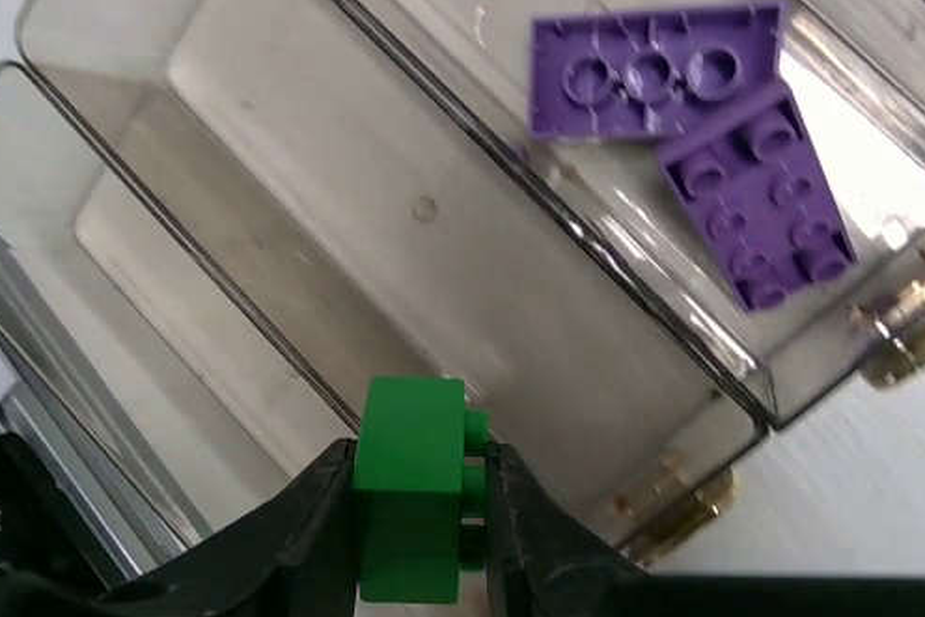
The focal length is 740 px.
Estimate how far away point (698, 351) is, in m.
0.167
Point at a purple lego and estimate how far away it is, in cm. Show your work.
Location: (620, 75)
Edge pixels: (532, 83), (776, 64)
Size in the image = √((776 - 532)² + (83 - 64)²) = 245 px
Real size ≈ 6.2 cm
Distance = focal length · real size / size in the image = 740 · 6.2 / 245 = 18.7 cm
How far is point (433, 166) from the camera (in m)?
0.241
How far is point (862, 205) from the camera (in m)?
0.200
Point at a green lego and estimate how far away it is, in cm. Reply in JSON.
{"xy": [416, 489], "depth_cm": 13.3}
